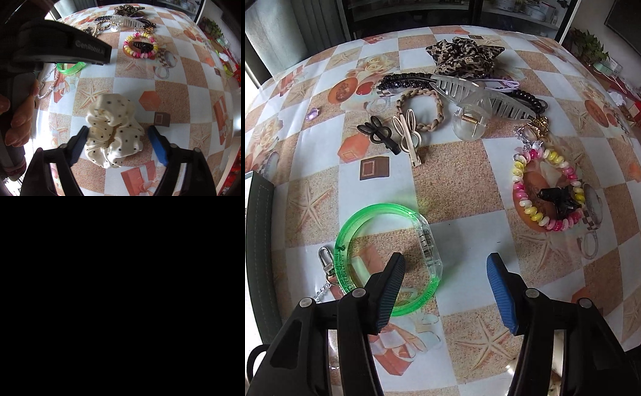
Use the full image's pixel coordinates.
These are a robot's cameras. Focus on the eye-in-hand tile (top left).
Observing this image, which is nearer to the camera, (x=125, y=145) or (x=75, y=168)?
(x=125, y=145)

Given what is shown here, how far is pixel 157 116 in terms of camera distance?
0.123 meters

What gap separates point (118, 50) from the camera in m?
0.158

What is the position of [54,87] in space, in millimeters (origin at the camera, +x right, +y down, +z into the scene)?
(-129, -31, 155)

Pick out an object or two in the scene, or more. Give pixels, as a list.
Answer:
- bangle (70, 68)

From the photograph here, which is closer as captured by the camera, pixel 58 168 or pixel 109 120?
pixel 58 168

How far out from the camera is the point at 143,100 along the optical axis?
131 millimetres

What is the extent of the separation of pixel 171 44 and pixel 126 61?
0.120m

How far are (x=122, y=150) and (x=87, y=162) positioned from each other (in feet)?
0.242

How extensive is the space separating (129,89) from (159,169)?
0.132m

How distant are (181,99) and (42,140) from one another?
10.73 inches

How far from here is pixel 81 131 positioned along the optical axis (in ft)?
0.311

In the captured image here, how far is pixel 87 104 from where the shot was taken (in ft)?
0.454

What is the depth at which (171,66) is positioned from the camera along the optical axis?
139 mm

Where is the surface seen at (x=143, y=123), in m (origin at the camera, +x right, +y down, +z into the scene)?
(0.035, 0.028, 0.123)

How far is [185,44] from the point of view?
14.8 cm

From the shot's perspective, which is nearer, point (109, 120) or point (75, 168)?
point (109, 120)

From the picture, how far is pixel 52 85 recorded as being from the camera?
0.516 feet
